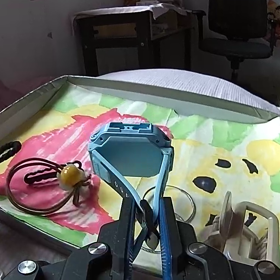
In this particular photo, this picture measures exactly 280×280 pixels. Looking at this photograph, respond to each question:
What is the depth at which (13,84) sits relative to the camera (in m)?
0.75

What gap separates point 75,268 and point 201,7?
6.733 feet

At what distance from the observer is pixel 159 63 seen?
2.02m

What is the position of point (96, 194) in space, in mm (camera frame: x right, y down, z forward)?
(-38, 47, 193)

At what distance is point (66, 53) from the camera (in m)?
0.99

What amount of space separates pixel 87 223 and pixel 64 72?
38.55 inches

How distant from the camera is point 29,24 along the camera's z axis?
0.76 metres

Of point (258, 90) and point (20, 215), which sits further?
point (258, 90)

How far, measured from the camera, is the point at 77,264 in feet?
0.20

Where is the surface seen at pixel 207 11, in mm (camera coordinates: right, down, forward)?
(563, -1096, 1657)

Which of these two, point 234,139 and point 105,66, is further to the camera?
point 105,66

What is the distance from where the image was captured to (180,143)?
26.1 centimetres

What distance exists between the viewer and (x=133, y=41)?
0.95 metres

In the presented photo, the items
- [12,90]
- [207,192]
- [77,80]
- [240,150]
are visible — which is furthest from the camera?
[12,90]

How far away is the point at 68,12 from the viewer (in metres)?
0.95

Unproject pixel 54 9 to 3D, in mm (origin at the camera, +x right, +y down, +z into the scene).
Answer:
(-386, -593, 860)

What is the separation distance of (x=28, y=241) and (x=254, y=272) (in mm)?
156

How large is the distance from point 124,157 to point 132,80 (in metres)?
0.35

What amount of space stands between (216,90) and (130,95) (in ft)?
0.60

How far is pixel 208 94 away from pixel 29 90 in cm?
64.9

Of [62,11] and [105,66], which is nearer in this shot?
[62,11]

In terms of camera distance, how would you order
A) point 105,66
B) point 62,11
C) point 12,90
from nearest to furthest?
point 12,90 < point 62,11 < point 105,66

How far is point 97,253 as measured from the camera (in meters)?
0.07
